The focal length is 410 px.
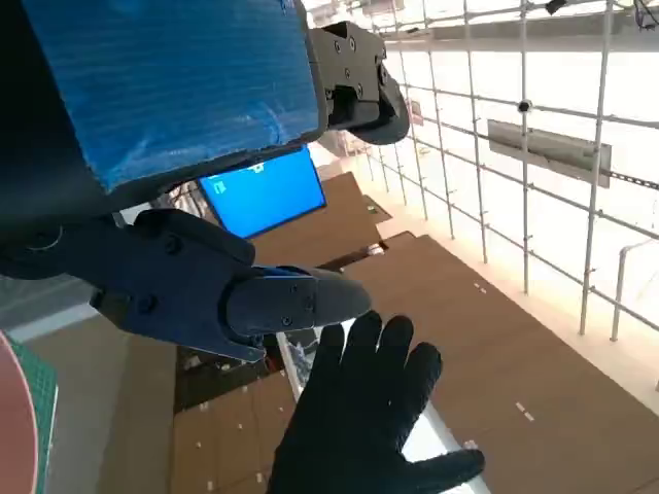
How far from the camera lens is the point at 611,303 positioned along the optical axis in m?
2.759

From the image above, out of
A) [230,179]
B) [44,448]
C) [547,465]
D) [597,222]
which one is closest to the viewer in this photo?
[44,448]

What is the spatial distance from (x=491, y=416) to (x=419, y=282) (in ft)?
4.202

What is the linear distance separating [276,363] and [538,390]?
1731 mm

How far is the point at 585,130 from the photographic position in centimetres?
265.4

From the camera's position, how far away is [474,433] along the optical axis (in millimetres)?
2135

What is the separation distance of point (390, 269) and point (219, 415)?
1.784m

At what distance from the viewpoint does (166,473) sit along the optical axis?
2251 mm

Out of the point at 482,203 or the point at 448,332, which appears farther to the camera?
the point at 482,203

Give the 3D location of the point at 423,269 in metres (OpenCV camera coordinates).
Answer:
(0.811, 0.165, 3.438)

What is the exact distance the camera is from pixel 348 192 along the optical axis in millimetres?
4272

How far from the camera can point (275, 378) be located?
284.4 cm

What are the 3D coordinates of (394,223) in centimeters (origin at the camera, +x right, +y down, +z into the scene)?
(74.7, -29.0, 454.6)

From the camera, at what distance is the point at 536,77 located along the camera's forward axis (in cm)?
286.8

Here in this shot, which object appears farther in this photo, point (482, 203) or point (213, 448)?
point (482, 203)

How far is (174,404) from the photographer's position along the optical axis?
109.15 inches

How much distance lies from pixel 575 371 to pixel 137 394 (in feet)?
8.356

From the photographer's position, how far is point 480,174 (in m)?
3.760

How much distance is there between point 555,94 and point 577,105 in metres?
0.189

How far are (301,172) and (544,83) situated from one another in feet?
7.909

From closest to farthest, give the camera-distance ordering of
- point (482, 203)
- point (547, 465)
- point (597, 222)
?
point (547, 465)
point (597, 222)
point (482, 203)

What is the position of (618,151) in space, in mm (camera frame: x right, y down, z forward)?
(1805, -610, 2488)

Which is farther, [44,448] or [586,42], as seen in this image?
[586,42]
